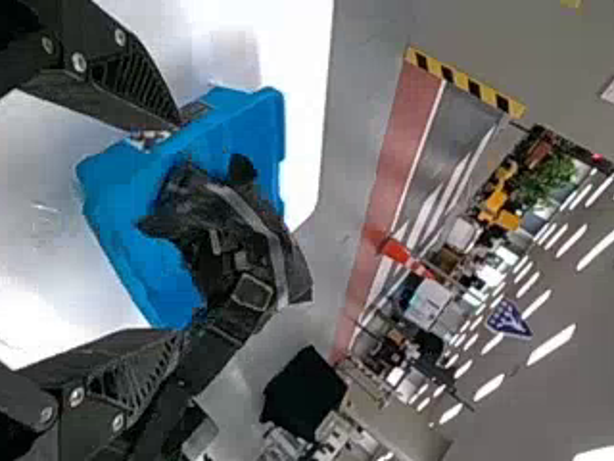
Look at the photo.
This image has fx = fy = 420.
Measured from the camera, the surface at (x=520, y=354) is 20.5ft away.
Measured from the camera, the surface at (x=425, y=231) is 22.5ft away.
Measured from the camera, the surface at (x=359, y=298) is 20.1ft away.
